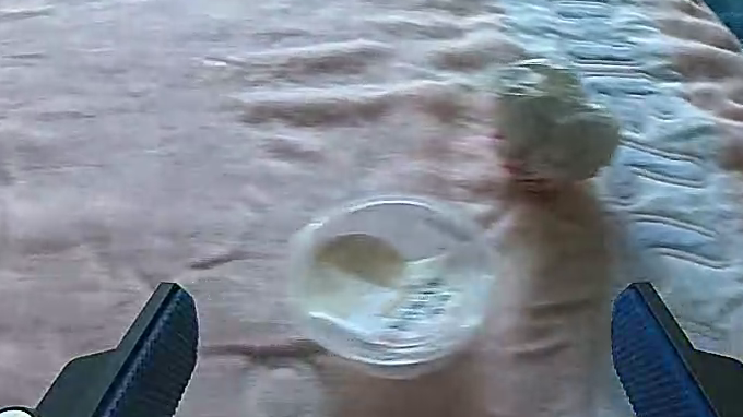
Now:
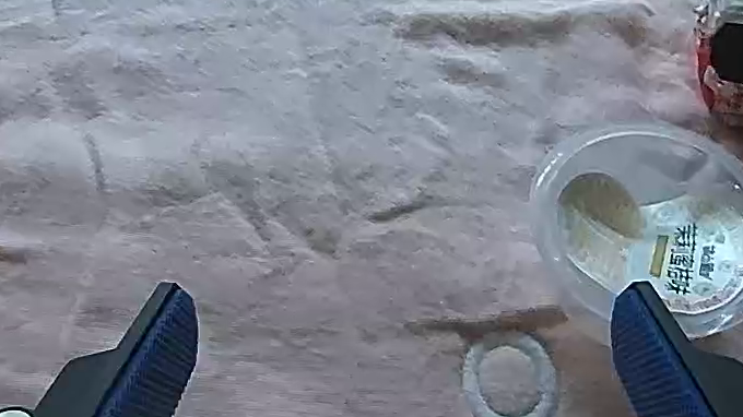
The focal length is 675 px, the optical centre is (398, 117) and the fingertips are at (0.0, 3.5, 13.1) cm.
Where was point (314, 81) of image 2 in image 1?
[165, 159]
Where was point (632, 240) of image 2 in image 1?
[382, 288]
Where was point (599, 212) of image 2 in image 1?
[354, 265]
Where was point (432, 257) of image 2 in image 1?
[234, 297]
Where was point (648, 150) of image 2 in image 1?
[415, 215]
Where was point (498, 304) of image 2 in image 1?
[280, 335]
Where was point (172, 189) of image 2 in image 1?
[53, 241]
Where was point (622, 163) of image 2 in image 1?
[390, 225]
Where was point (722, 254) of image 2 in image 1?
[454, 303]
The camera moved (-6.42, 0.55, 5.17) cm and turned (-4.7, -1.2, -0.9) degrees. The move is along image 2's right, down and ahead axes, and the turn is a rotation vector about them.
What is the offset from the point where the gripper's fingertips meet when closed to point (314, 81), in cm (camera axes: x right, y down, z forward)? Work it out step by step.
Match in image 1: (165, 159)
Lens distortion: too large to triangulate
Depth by eye ≈ 22.6 cm
Right of the camera = (x − centre x) × depth / focal length = (314 − 398) × 22.6 / 675 = -2.8 cm
Down from the camera = (y − centre y) × depth / focal length = (81 − 117) × 22.6 / 675 = -1.2 cm
From the fingertips = (right, down, depth) − fingertips = (-2.8, -1.2, 22.6) − (0.0, 3.5, 13.1) = (-2.8, -4.7, 9.5) cm
Is that point where the fingertips would close? no
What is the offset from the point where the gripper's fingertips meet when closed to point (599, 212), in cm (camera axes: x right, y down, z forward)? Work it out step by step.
Match in image 1: (354, 265)
Lens distortion: small
With the camera's turn undone = (354, 265) rotated by (4.7, 1.2, 0.9) degrees = (367, 207)
Parallax in x = 367 − 599 = -232 px
Pixels from centre = 367 − 398 = -31 px
Depth = (focal length × move right − pixels from centre × move ahead) / parallax = (675 × (-6.42) − (-31) × 5.17) / (-232) = (-4333.5 − (-160.27)) / (-232) = -4173.23 / (-232) = 18.0 cm
Right of the camera ≈ 5.6 cm
Down from the camera ≈ 2.6 cm
From the fingertips = (right, down, depth) − fingertips = (5.6, 2.6, 18.0) − (0.0, 3.5, 13.1) = (5.6, -0.9, 4.9) cm
Is that point where the fingertips would close? no
